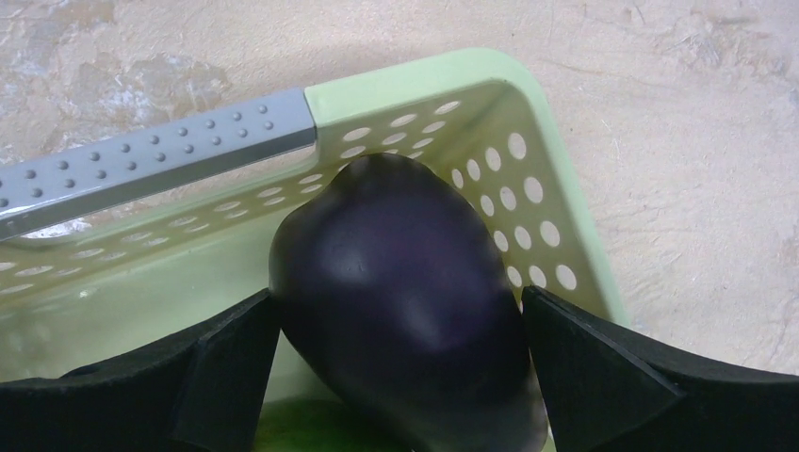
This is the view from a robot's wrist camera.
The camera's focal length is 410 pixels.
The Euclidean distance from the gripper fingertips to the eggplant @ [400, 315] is 1.6 inches.
